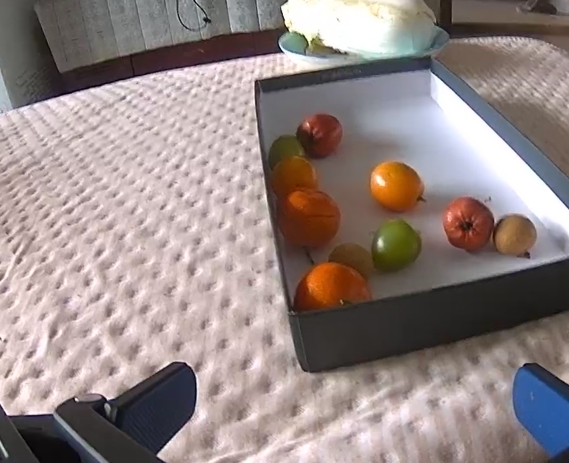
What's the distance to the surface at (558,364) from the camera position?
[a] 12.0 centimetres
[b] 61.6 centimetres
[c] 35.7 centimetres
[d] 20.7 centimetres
[d]
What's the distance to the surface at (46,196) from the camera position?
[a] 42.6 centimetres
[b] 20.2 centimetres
[a]
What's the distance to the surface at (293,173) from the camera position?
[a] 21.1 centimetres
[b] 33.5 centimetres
[b]
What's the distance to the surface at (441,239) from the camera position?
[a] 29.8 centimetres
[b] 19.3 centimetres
[a]
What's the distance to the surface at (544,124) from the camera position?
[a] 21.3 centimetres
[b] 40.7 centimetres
[b]
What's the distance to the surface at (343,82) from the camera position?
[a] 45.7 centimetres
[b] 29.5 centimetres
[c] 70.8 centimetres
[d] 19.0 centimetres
[a]
